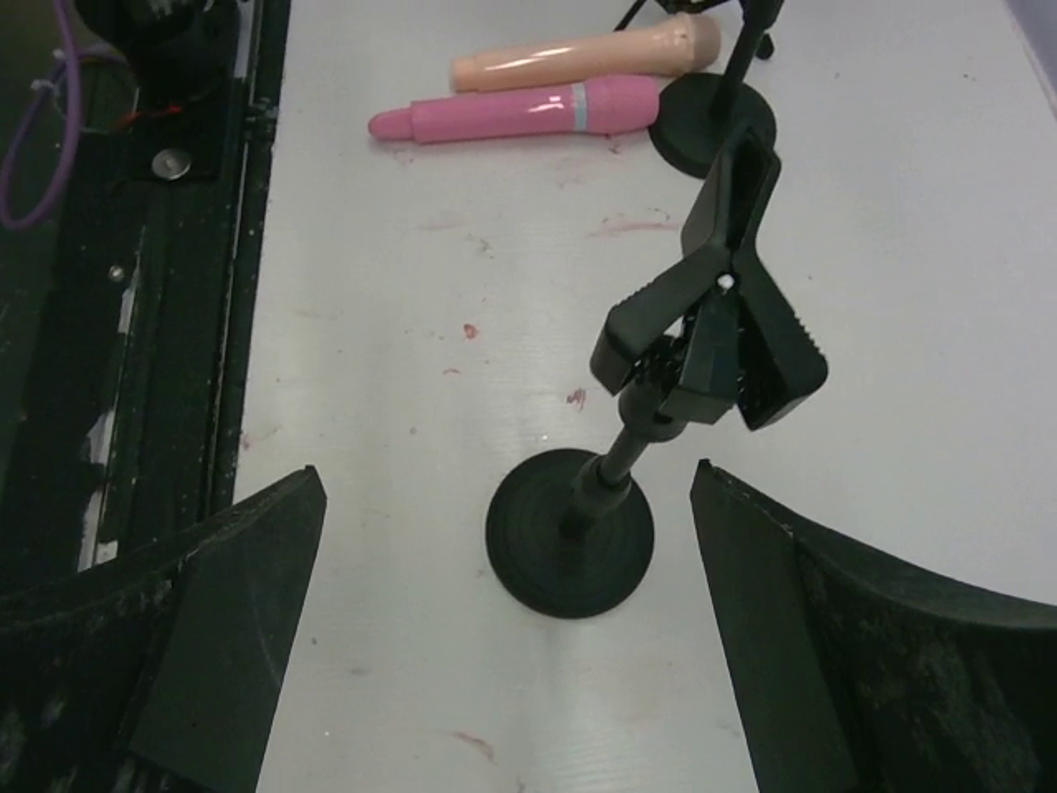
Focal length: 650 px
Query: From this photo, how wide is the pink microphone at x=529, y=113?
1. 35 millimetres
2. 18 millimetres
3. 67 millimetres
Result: 1. 35 millimetres
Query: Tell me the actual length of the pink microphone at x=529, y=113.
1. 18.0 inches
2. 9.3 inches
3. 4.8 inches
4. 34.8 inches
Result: 2. 9.3 inches
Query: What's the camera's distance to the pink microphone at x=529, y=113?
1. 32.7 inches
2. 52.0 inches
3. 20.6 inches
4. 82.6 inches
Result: 3. 20.6 inches
